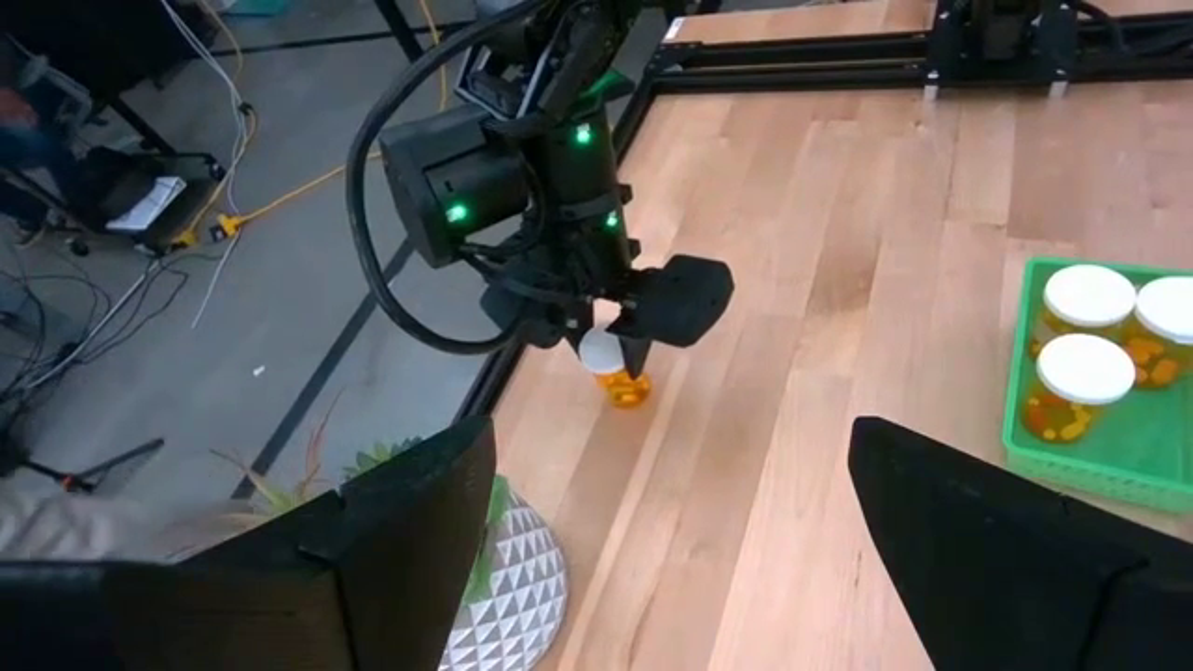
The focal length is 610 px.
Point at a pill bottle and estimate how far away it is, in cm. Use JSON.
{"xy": [1083, 381], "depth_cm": 34.7}
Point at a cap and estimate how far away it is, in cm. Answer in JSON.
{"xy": [1158, 315], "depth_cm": 35.5}
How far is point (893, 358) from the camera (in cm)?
46.2
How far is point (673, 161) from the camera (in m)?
0.675
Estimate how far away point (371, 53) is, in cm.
336.3
